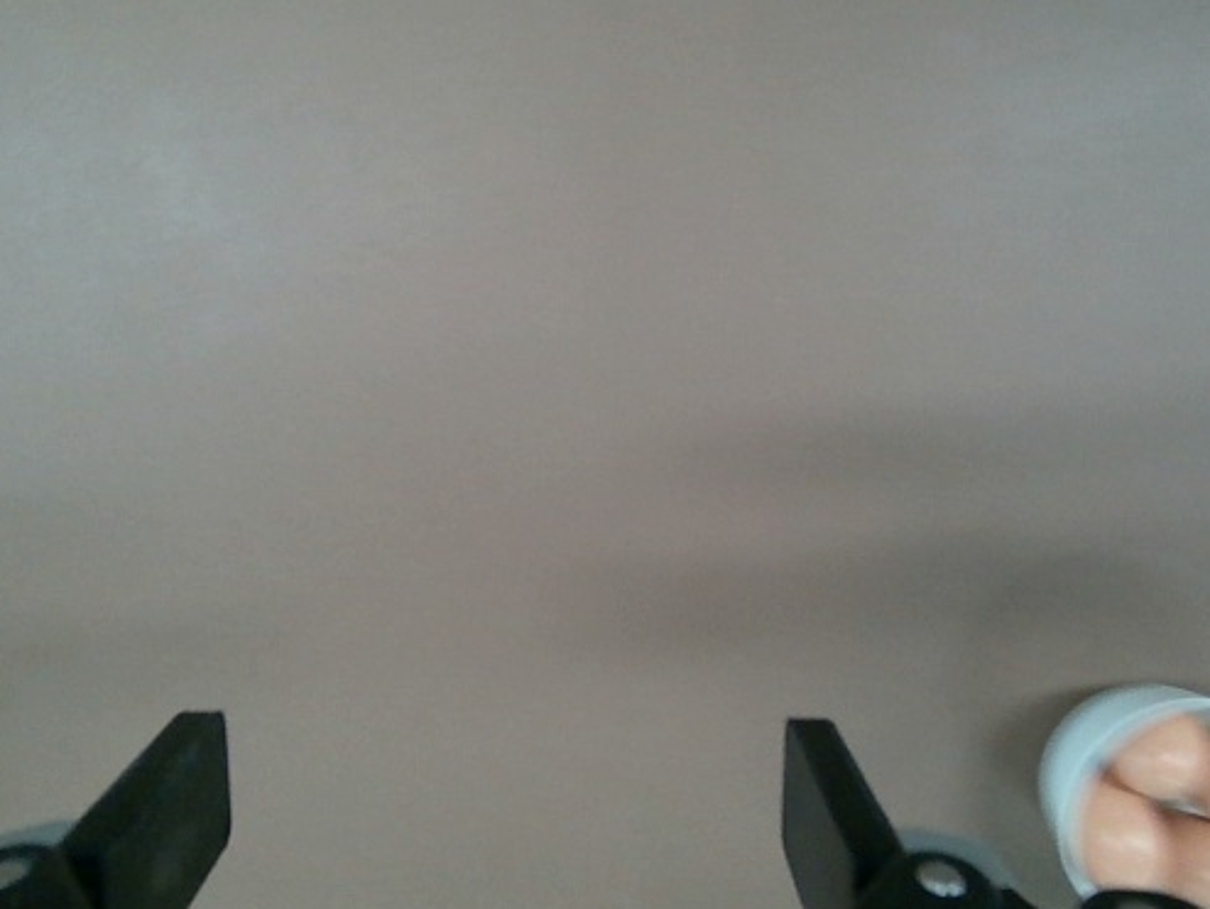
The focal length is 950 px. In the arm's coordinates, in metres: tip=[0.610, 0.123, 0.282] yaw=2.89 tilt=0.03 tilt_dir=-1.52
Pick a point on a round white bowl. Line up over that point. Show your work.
Round white bowl: at (1196, 797)
Spot straight below the gripper: (553, 467)
Offset right in the image ~ 0.295 m
Offset up in the image ~ -0.151 m
Image right, in the arm's axes = (cos(yaw), sin(yaw)) = (cos(2.89), sin(2.89)) = (-0.969, 0.249)
Image up, in the arm's axes = (-sin(yaw), cos(yaw)) = (-0.249, -0.969)
Move = offset right * image right + offset up * image up = 0.295 * (-0.969, 0.249) + (-0.151) * (-0.249, -0.969) = (-0.248, 0.220) m
Goal = tip + move = (0.610, 0.123) + (-0.248, 0.220) = (0.362, 0.343) m
Length of the move = sqrt((-0.248)**2 + 0.220**2) = 0.332 m
Already lined up (within 0.02 m)? 0.332 >= 0.02, so no
